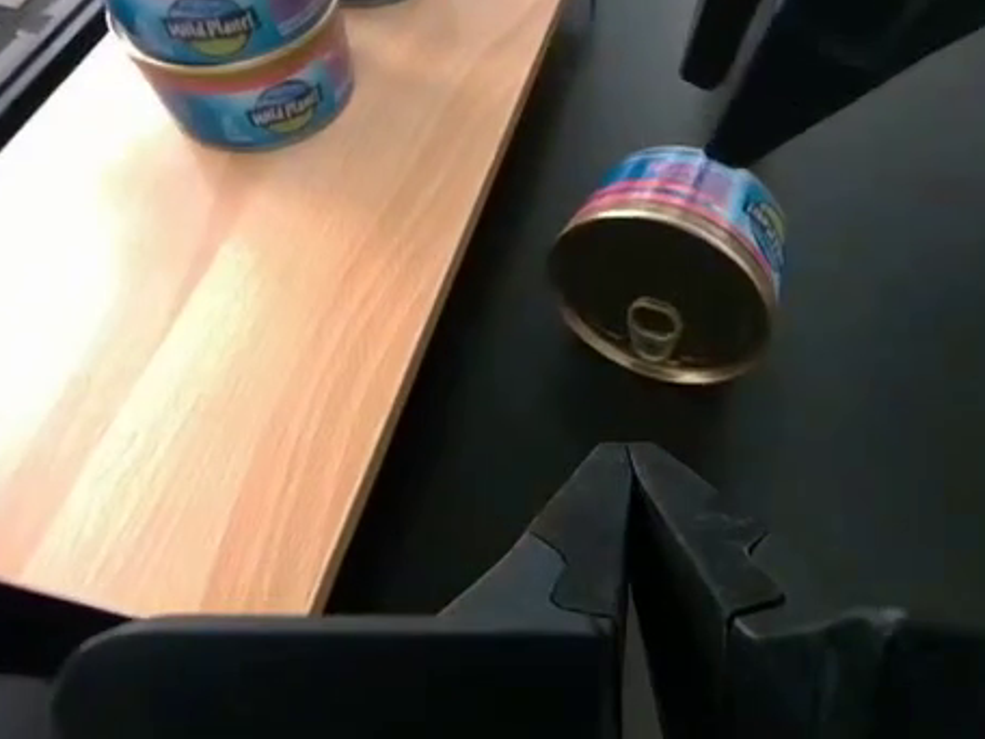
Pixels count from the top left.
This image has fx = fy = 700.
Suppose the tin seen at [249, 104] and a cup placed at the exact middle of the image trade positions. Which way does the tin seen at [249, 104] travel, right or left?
right
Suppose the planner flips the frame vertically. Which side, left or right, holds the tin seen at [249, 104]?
left
